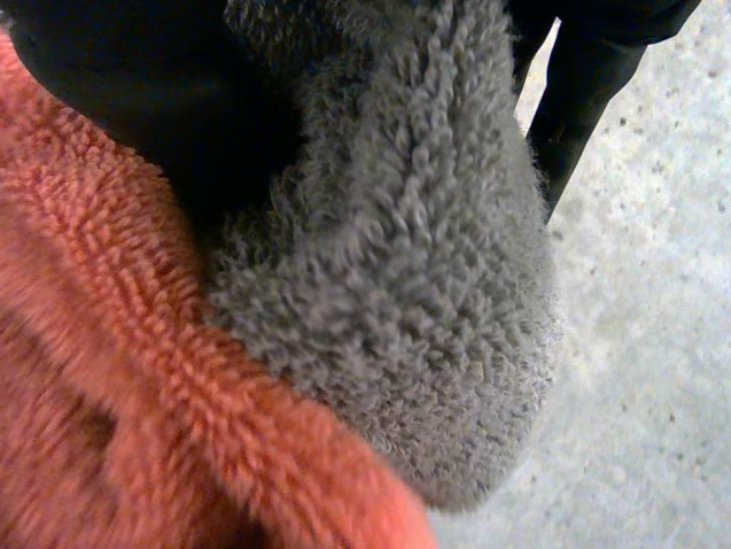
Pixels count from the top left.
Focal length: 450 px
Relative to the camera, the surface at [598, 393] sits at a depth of 48 centimetres.
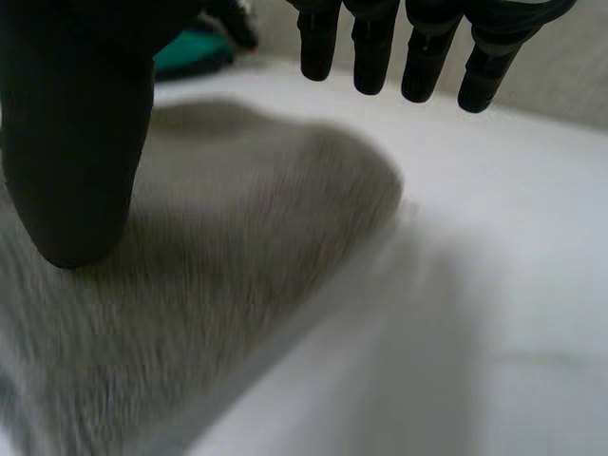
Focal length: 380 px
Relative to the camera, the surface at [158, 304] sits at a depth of 16 centimetres.
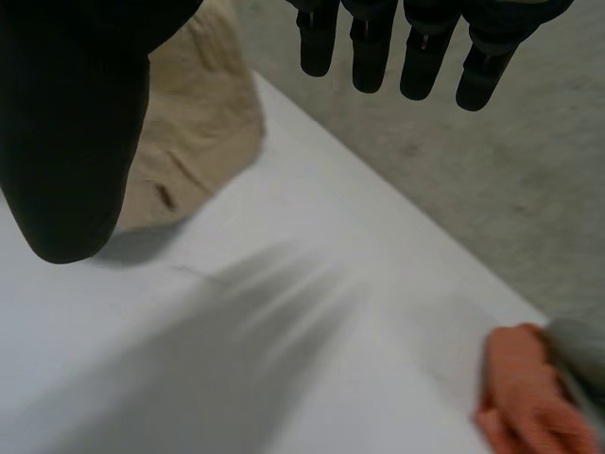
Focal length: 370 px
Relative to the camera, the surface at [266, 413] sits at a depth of 21 centimetres.
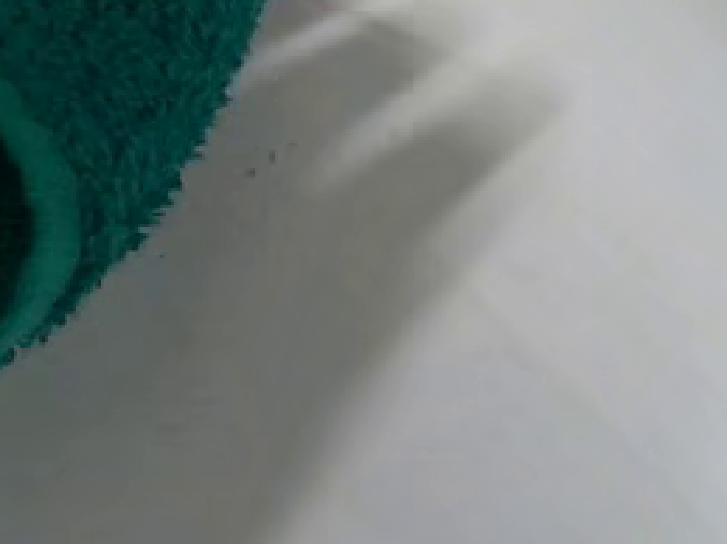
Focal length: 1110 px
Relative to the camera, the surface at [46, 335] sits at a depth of 14 centimetres.
